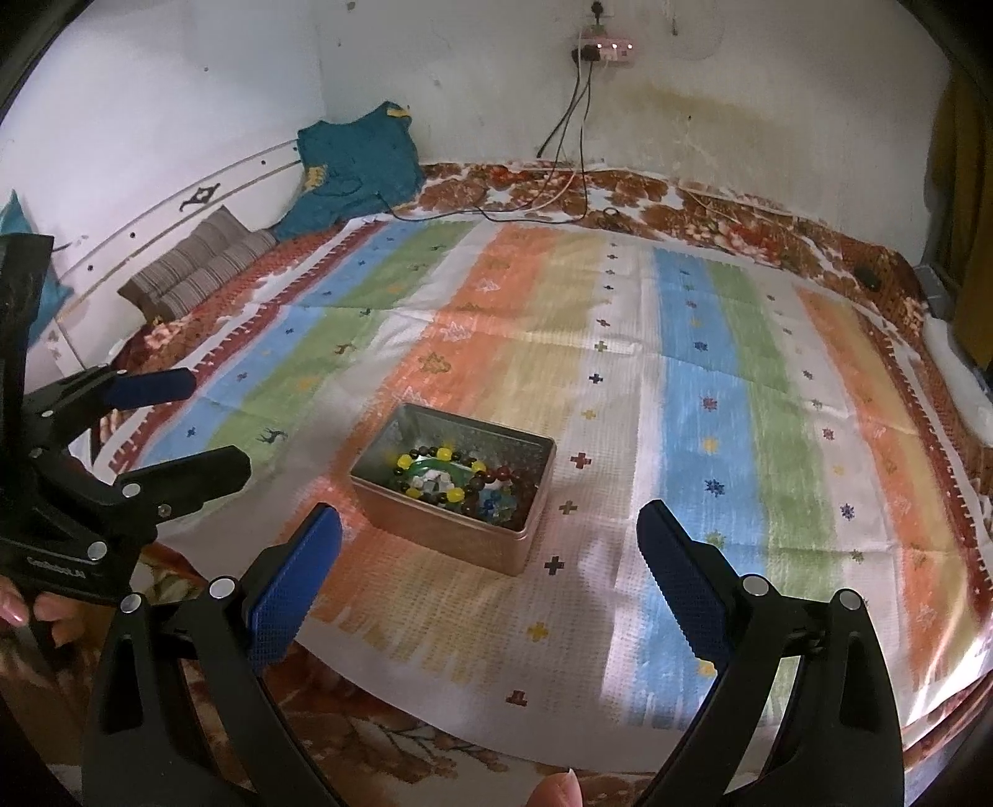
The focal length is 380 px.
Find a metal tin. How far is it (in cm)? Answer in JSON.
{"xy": [484, 544], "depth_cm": 25.6}
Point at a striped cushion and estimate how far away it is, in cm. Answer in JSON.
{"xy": [239, 256], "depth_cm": 72.0}
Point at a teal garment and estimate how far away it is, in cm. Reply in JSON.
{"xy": [360, 164], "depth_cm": 92.4}
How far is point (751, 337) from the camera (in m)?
0.486
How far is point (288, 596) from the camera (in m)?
0.074
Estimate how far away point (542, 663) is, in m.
0.216
